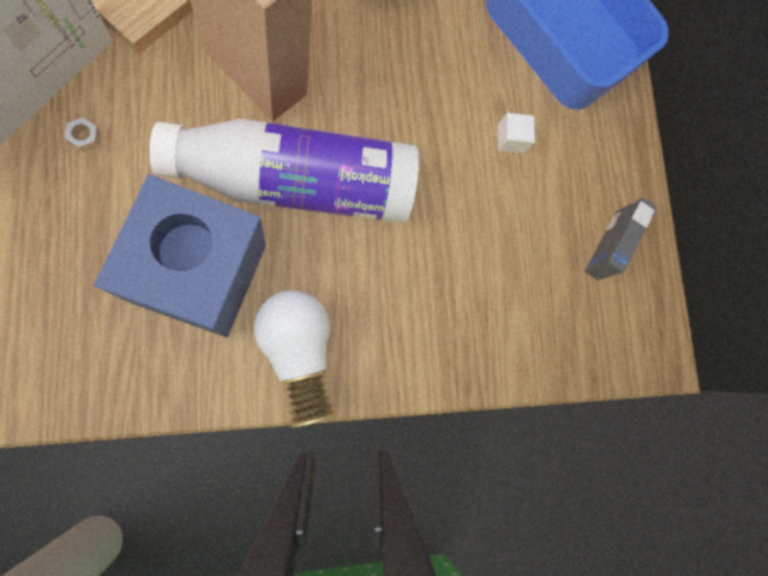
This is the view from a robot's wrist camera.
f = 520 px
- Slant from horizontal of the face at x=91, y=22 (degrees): 90
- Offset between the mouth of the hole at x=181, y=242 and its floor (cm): 2.0
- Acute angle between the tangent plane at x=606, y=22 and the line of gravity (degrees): 89
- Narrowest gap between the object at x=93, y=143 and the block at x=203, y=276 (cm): 5.9
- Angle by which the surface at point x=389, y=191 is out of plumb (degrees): 55
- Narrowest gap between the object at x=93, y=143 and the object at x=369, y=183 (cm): 4.0
